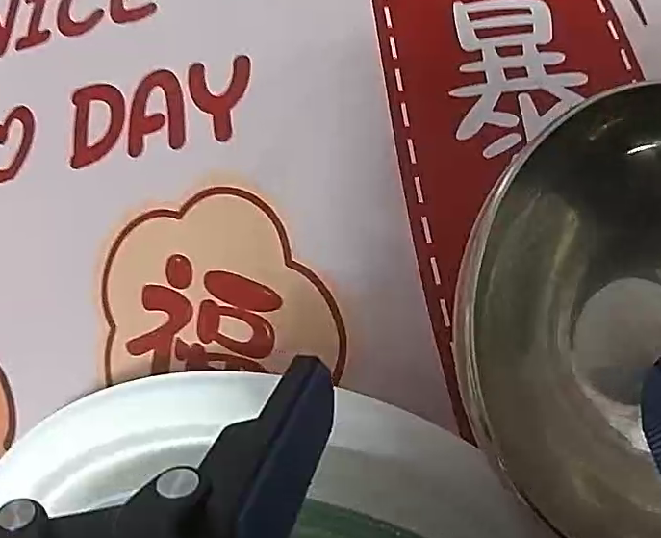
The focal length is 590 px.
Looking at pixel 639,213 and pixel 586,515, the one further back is pixel 639,213.
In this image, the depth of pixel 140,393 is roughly sixteen centimetres.
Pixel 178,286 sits nineteen centimetres from the camera.
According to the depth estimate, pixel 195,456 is sixteen centimetres from the camera.
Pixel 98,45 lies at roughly twenty-one centimetres from the camera.
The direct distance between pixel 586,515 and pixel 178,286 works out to fourteen centimetres.
